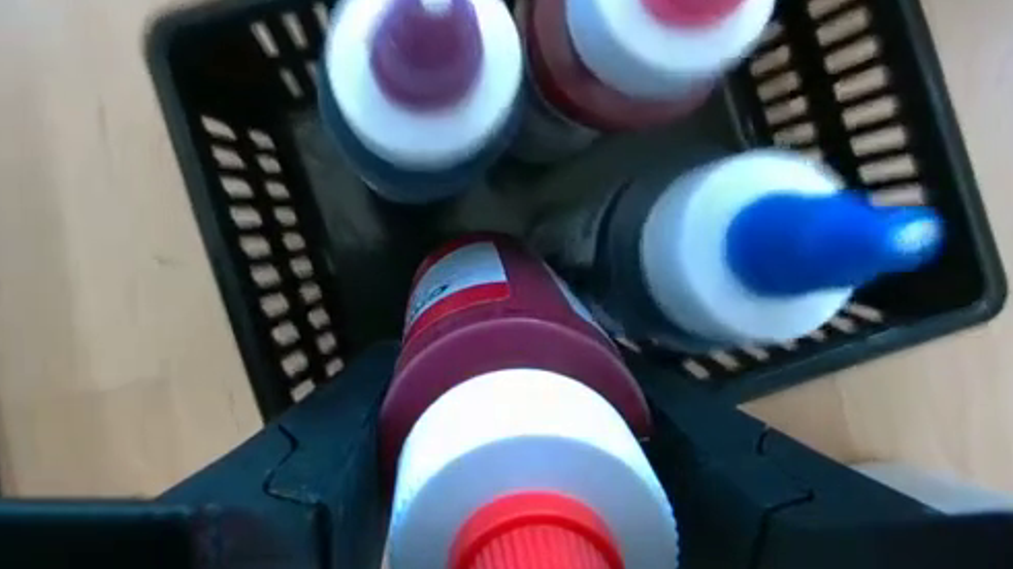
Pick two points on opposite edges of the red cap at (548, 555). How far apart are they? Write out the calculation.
Physical span ≈ 1.4 cm
Endpoints: (450, 555), (619, 555)
Span in the image = 619 - 450 = 169 px
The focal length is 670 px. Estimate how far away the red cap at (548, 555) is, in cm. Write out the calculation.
Depth = focal length × physical span / span in the image = 670 × 1.4 / 169 = 5.6 cm
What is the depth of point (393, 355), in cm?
9.8
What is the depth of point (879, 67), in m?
0.148
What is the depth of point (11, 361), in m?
0.185
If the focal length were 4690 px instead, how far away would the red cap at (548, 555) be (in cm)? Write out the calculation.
Depth = focal length × physical span / span in the image = 4690 × 1.4 / 169 = 38.9 cm
